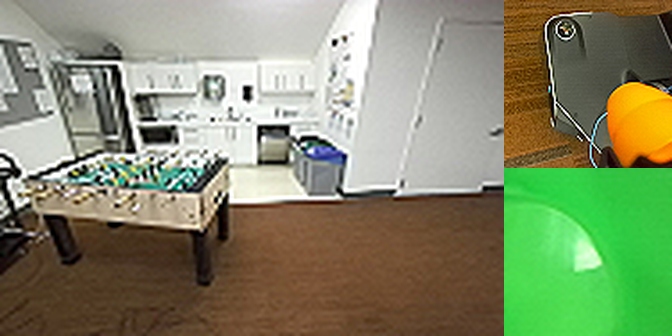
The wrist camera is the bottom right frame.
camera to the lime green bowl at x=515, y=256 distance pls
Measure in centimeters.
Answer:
17.8 centimeters
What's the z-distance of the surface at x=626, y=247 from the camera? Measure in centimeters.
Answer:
12.9 centimeters
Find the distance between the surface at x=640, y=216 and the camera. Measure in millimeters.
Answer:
110 millimeters
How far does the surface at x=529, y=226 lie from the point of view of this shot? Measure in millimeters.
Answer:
176 millimeters
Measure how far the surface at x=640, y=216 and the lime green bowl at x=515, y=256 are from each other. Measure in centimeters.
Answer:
9.3 centimeters
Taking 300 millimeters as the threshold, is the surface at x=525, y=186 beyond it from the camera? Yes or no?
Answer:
No
